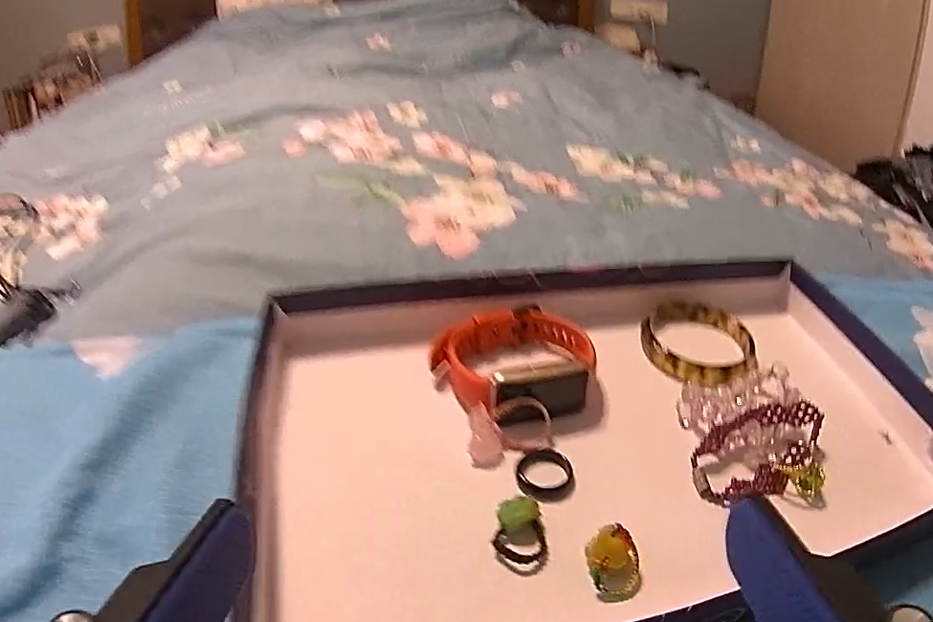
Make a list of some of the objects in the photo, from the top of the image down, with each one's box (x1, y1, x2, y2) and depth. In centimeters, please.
- yellow black bracelet: [640, 300, 757, 388]; 27.4 cm
- orange smartwatch: [429, 305, 597, 420]; 24.1 cm
- clear beaded bracelet: [678, 363, 804, 434]; 24.3 cm
- black ring: [492, 520, 548, 572]; 18.8 cm

